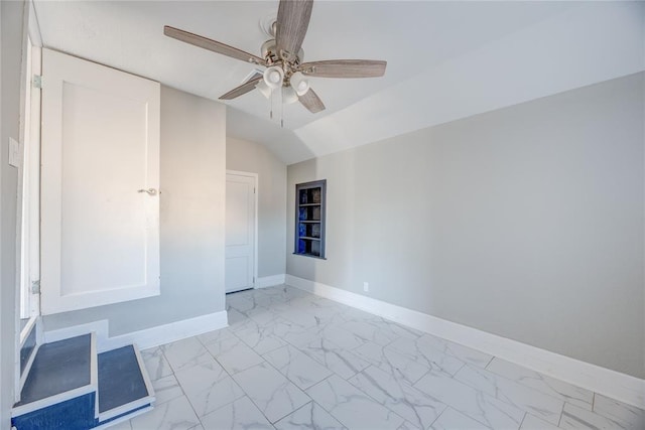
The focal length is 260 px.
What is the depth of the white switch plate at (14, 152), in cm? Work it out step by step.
Opposite edges: (13, 138), (13, 166)
True size ≈ 14.5 cm
Size in the image = 166 − 138 = 28 px
Distance = focal length × true size / size in the image = 260 × 14.5 / 28 = 134.6 cm
